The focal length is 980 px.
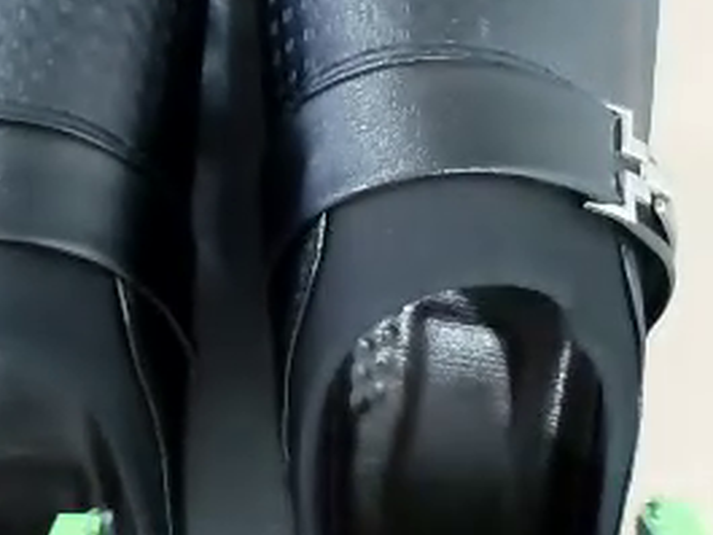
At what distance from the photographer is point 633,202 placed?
5.49 inches

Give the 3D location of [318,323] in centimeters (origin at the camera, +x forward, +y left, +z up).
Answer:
(13.5, 0.5, -0.8)

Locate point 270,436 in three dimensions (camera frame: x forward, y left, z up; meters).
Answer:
(0.256, 0.023, -0.045)

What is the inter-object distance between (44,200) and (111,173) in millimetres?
14

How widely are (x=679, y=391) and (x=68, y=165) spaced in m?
0.26

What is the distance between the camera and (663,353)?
344 millimetres

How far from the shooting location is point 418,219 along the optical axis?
13.2 centimetres

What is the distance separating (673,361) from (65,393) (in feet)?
0.84

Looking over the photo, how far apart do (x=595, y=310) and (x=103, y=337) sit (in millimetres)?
77

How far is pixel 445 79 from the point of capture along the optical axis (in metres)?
0.14

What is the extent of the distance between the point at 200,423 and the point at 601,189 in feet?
0.49

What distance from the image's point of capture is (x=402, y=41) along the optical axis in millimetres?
142

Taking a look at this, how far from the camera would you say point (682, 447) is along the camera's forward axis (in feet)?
1.13

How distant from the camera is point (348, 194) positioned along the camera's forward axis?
13.6 centimetres

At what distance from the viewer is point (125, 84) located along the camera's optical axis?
6.60 inches

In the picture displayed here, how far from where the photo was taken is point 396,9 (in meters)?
0.14

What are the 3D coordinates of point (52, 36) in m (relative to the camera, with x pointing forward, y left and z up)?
(0.163, 0.054, 0.041)
